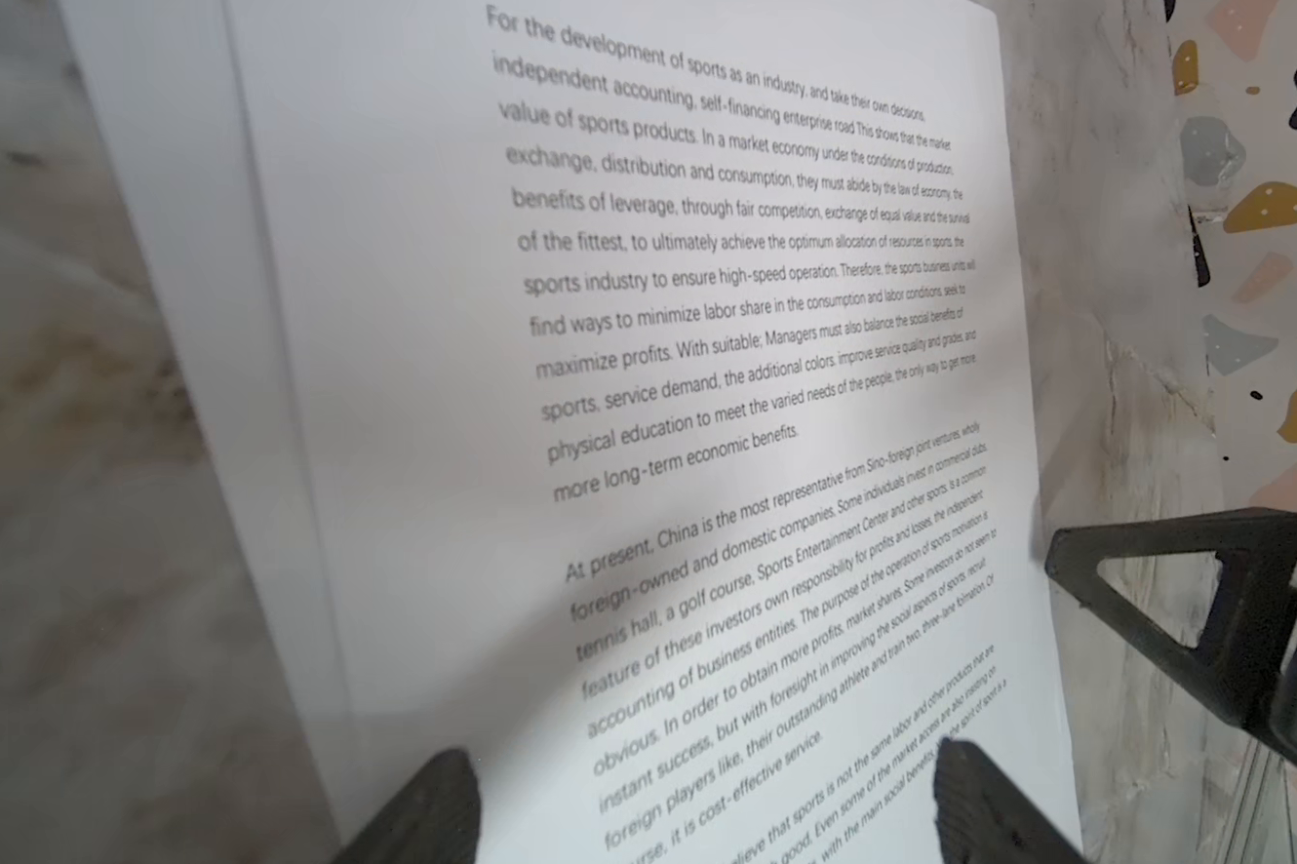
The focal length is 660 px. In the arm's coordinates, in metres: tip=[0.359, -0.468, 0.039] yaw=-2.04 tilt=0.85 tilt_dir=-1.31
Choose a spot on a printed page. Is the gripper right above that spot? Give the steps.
Printed page: pixel (628, 130)
Where the gripper would land: (600, 737)
Error right in the image ≈ 0.003 m
Error up in the image ≈ 0.100 m
Image right, in the arm's axes = (cos(yaw), sin(yaw)) = (cos(-2.04), sin(-2.04)) = (-0.452, -0.892)
Image up, in the arm's axes = (-sin(yaw), cos(yaw)) = (0.892, -0.452)
Move = error right × image right + error up × image up = 0.003 × (-0.452, -0.892) + 0.100 × (0.892, -0.452) = (0.088, -0.048) m
Goal = tip + move = (0.359, -0.468) + (0.088, -0.048) = (0.447, -0.516) m
Length of the move = √(0.088² + (-0.048)²) = 0.100 m
Lined up (within 0.02 m)? 0.100 ≥ 0.02, so no
